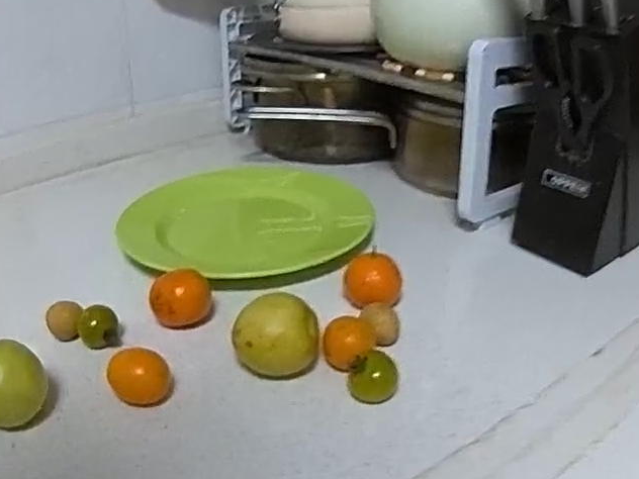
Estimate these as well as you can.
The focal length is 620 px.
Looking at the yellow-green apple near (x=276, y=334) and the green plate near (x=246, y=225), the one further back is the green plate.
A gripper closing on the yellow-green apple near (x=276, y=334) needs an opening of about 5.1 cm.
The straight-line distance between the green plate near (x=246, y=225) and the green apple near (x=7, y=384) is 28.0 cm.
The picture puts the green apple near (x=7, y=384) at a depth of 31.4 cm.
